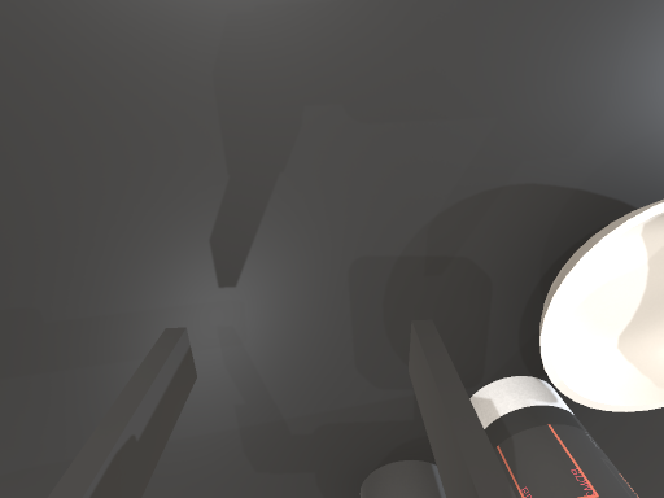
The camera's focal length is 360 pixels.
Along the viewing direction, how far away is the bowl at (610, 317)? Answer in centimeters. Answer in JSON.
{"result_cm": 13.3}

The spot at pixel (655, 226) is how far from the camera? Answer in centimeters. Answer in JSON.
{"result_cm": 11.7}

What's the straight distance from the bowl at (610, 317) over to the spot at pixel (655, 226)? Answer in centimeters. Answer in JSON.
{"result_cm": 3.6}

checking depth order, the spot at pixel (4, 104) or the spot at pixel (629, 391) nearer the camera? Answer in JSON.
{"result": "spot at pixel (4, 104)"}

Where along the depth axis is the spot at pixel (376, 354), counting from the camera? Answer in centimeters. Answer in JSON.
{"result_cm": 14.1}

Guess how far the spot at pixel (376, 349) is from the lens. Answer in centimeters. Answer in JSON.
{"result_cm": 14.0}

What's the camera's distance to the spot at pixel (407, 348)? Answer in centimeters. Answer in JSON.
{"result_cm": 14.0}

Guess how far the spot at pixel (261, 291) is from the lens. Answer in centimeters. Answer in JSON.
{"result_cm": 12.7}

